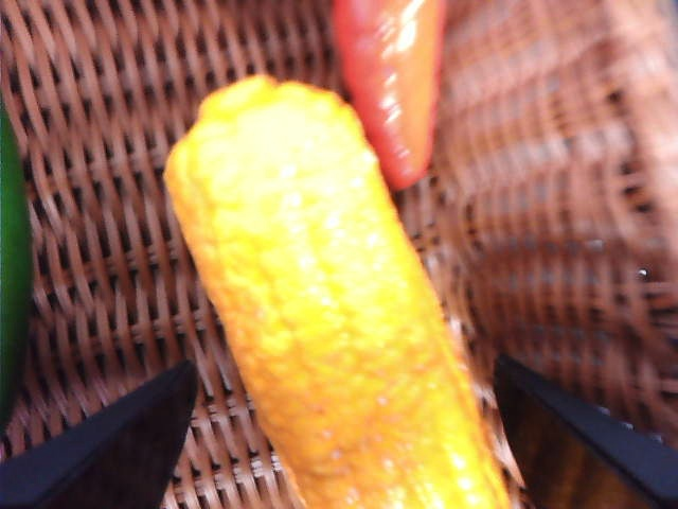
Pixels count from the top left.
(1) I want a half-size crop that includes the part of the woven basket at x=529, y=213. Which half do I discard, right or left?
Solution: left
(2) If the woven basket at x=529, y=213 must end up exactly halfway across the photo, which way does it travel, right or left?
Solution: left
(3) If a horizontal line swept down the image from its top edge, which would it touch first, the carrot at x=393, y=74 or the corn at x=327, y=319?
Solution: the carrot
